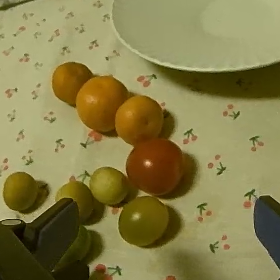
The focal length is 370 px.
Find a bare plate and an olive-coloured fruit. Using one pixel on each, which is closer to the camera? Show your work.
Bare plate: pixel (167, 10), depth ≈ 33.4 cm
Olive-coloured fruit: pixel (144, 221), depth ≈ 21.1 cm
Compare the depths: 21.1 < 33.4
Closer: olive-coloured fruit
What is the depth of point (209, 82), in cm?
28.7
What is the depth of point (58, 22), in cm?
40.2
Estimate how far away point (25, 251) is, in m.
0.078
